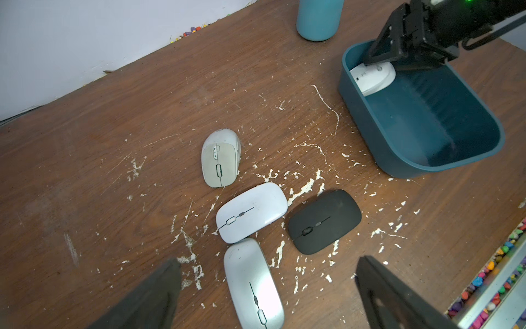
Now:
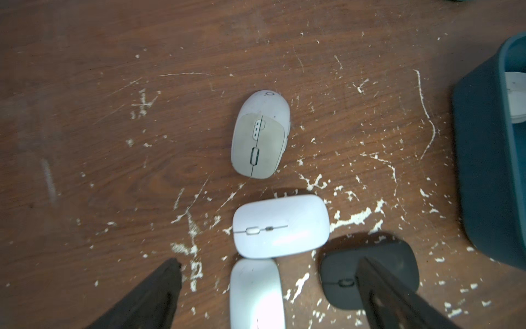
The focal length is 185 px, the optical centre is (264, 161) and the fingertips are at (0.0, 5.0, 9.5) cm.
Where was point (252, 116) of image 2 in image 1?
[210, 146]
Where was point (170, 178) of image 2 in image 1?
[165, 211]
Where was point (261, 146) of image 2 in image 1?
[221, 162]
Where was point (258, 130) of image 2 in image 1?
[216, 152]
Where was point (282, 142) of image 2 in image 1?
[235, 154]
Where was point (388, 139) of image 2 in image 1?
[309, 131]
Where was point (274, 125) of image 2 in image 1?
[225, 146]
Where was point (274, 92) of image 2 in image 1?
[224, 128]
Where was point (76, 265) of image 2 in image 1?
[101, 306]
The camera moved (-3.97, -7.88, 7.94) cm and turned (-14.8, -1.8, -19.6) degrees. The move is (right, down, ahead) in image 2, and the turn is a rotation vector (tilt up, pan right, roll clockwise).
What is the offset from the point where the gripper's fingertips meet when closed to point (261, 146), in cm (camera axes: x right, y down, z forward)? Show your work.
Same point in image 1: (221, 162)
Lens distortion: small
Without the rotation = (221, 162) rotated by (14.8, 1.8, 19.6) degrees = (236, 100)
Shift in y = 100 - 146 = -46 px
Pixels from centre = 100 - 161 = -61 px
Depth = (focal length * move down - pixels from centre * move ahead) / shift = (185 * (-7.88) - (-61) * 7.94) / (-46) = (-1457.8 - (-484.34)) / (-46) = -973.46 / (-46) = 21.2 cm
Right of the camera = (x - centre x) * depth / focal length = (261 - 264) * 21.2 / 185 = -0.3 cm
Down from the camera = (y - centre y) * depth / focal length = (146 - 161) * 21.2 / 185 = -1.7 cm
From the fingertips = (right, down, depth) - fingertips = (-0.3, -1.7, 21.2) - (0.0, 5.0, 9.5) = (-0.3, -6.7, 11.7) cm
If I closed now, would that point be between the fingertips? no
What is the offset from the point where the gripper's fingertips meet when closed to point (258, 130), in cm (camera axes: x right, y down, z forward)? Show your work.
Same point in image 1: (216, 152)
Lens distortion: small
Without the rotation = (216, 152) rotated by (14.8, 1.8, 19.6) degrees = (234, 88)
Shift in y = 88 - 130 = -42 px
Pixels from centre = 88 - 161 = -73 px
Depth = (focal length * move down - pixels from centre * move ahead) / shift = (185 * (-7.88) - (-73) * 7.94) / (-42) = (-1457.8 - (-579.62)) / (-42) = -878.18 / (-42) = 20.9 cm
Right of the camera = (x - centre x) * depth / focal length = (258 - 264) * 20.9 / 185 = -0.7 cm
Down from the camera = (y - centre y) * depth / focal length = (130 - 161) * 20.9 / 185 = -3.5 cm
From the fingertips = (right, down, depth) - fingertips = (-0.7, -3.5, 20.9) - (0.0, 5.0, 9.5) = (-0.7, -8.5, 11.4) cm
If I closed now, would that point be between the fingertips? no
